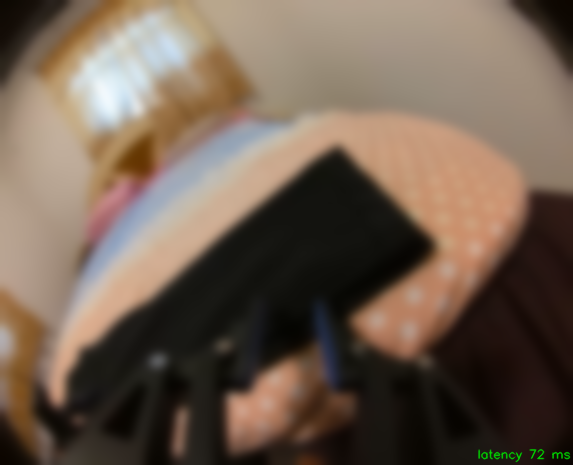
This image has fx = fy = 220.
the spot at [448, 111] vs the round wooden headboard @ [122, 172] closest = The spot at [448, 111]
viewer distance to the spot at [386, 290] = 12 centimeters
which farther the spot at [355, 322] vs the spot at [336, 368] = The spot at [355, 322]
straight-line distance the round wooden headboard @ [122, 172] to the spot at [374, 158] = 211 centimeters
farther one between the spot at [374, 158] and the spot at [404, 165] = The spot at [374, 158]
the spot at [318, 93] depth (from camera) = 156 centimeters
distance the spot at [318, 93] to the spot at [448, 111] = 120 centimeters
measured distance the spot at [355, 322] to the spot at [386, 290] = 3 centimeters
